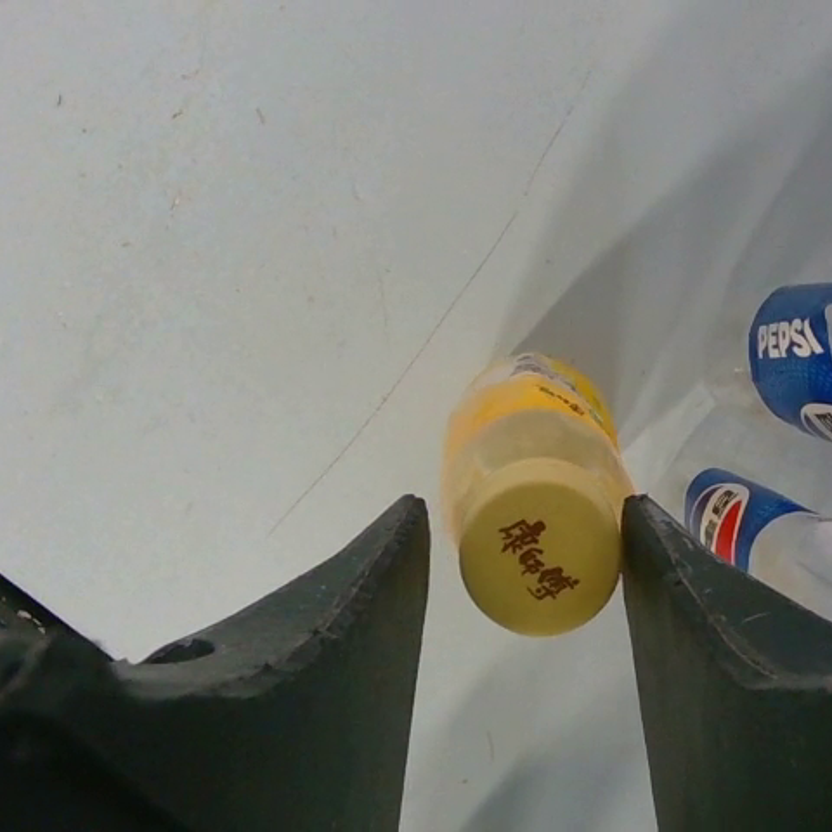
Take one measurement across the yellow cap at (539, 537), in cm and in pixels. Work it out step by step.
Real span: about 3.4 cm
Opposite edges: (539, 460), (539, 635)
Span in the image = 635 - 460 = 175 px
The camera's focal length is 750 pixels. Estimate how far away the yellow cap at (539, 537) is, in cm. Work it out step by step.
Depth = focal length * real span / span in the image = 750 * 3.4 / 175 = 14.6 cm
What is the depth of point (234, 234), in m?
0.338
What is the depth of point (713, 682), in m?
0.071
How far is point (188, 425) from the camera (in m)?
0.344
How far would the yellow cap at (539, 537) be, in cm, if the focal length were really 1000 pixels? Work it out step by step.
Depth = focal length * real span / span in the image = 1000 * 3.4 / 175 = 19.4 cm
